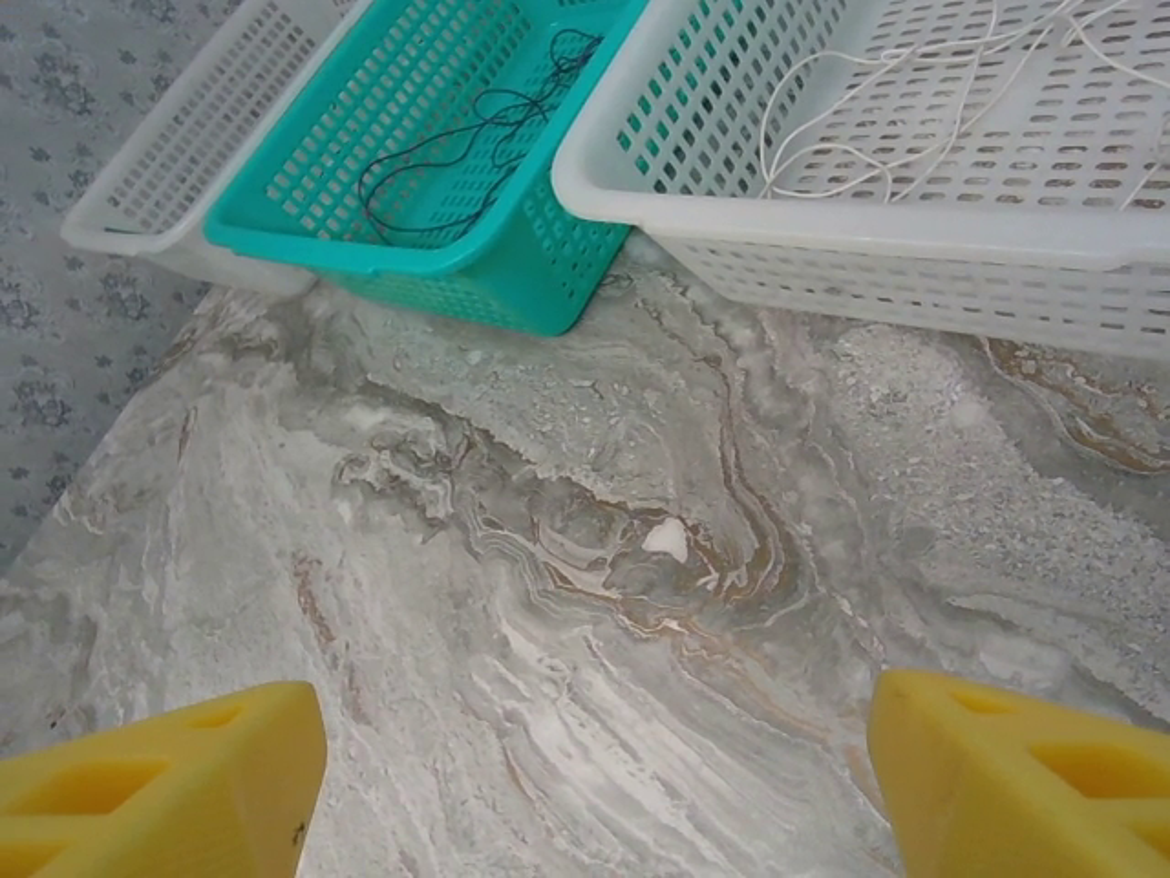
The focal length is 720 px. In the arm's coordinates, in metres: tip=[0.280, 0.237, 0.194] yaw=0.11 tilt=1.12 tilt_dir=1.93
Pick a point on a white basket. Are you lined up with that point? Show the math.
White basket: at (1017, 246)
Going straight down, the gripper lands at: (851, 845)
Gap right in the image ≈ 0.087 m
Gap up in the image ≈ 0.118 m
Image right, in the arm's axes = (cos(yaw), sin(yaw)) = (cos(0.11), sin(0.11)) = (0.994, 0.110)
Image up, in the arm's axes = (-sin(yaw), cos(yaw)) = (-0.110, 0.994)
Move = gap right * image right + gap up * image up = 0.087 * (0.994, 0.110) + 0.118 * (-0.110, 0.994) = (0.073, 0.127) m
Target = tip + move = (0.280, 0.237) + (0.073, 0.127) = (0.353, 0.364) m
Distance to move = sqrt(0.073^2 + 0.127^2) = 0.146 m
Lined up (within 0.02 m)? 0.146 >= 0.02, so no
